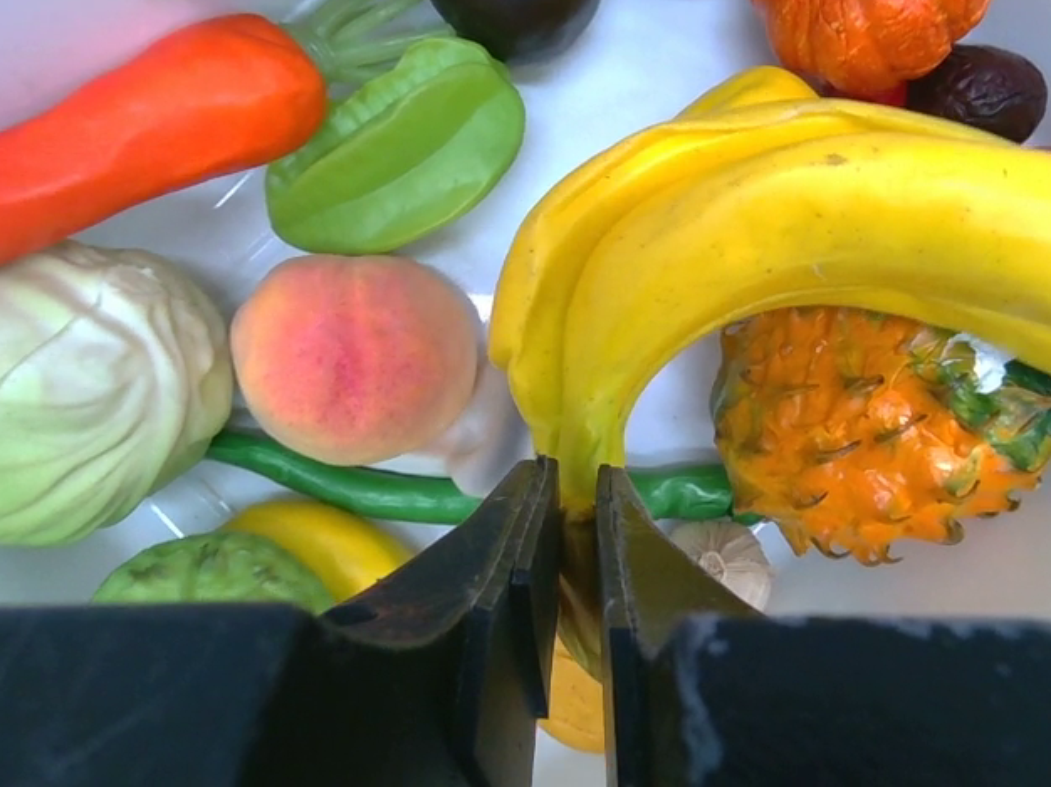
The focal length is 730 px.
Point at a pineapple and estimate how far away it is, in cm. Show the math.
Location: (885, 437)
Opposite edges: (715, 414), (1045, 466)
Span in pixels = √((1045 - 715)² + (466 - 414)²) = 334 px
Physical span ≈ 9.6 cm
Distance = focal length · physical span / span in pixels = 730 · 9.6 / 334 = 21.0 cm
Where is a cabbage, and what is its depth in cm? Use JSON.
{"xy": [59, 375], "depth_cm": 19.1}
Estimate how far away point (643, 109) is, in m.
0.281
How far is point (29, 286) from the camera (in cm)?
19.2
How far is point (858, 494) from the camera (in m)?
0.213
